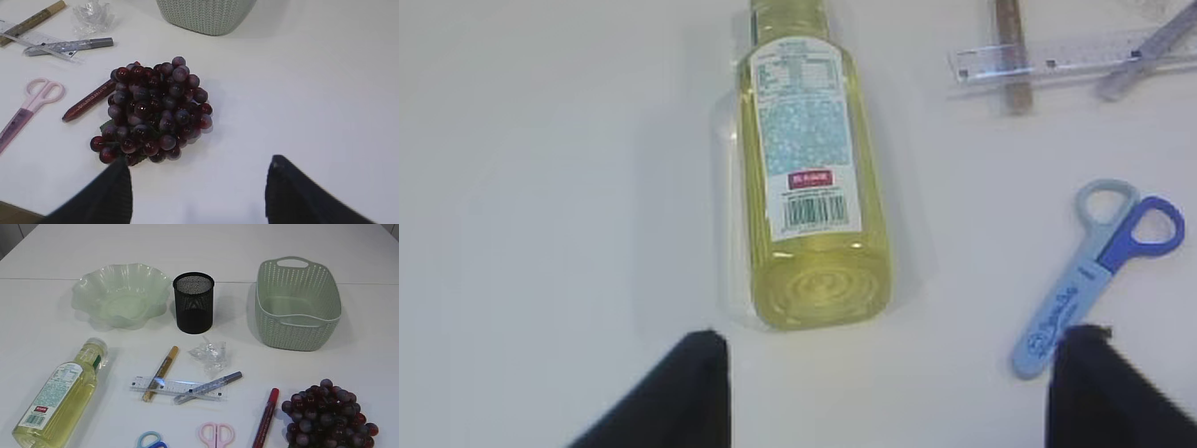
| end effector lateral offset to the bottle at (804, 173) (inches; count left as positive) | +1.3 |
| axial distance tip to the bottle at (804, 173) (inches) | 9.5 |
